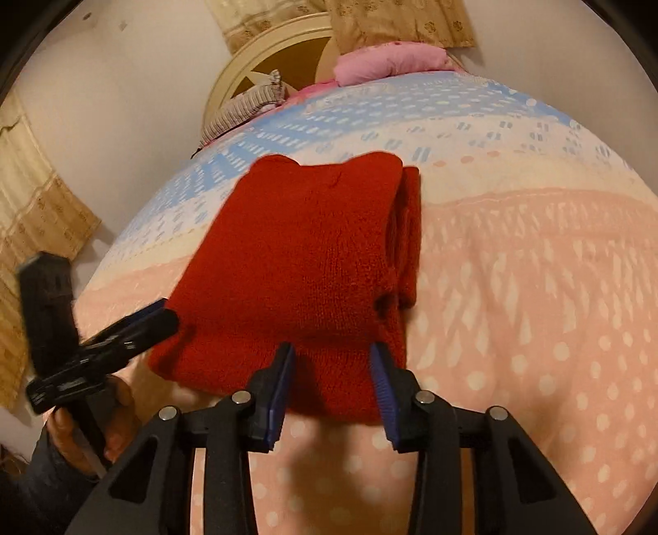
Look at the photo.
the depth at point 459,270? No need to be exact.
Answer:
The scene depth at point 459,270 is 151 mm.
Now find how far point 163,193 is from point 381,328. No need to be exact.
Answer:
The distance separating point 381,328 and point 163,193 is roughly 1074 mm.
Say whether point 271,101 is located less than 3000 mm from the camera that shot this.
Answer:
yes
In this picture, how far from the camera is point 381,328? No need to be exact.
Answer:
The distance between the lens and point 381,328 is 122 mm.
Give me the depth of point 383,97. No need to be exact.
Answer:
The image puts point 383,97 at a depth of 516 mm.
How far does the camera sit from point 455,200? No need to be exact.
Answer:
The camera sees point 455,200 at a depth of 194 mm.
